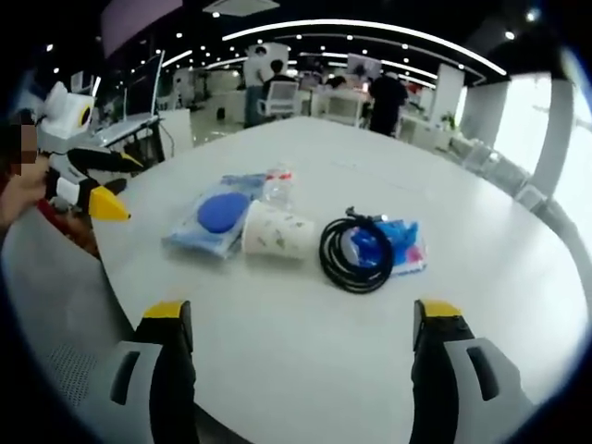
(1) Determine the vector, in millimeters, from the camera's origin to the bottle, with components along x right, y up, z backward.
Solution: (-35, 54, -311)
(2) Determine the vector, in millimeters, from the camera's origin to the paper cup, with components along x right, y up, z backward.
Solution: (-30, -16, -223)
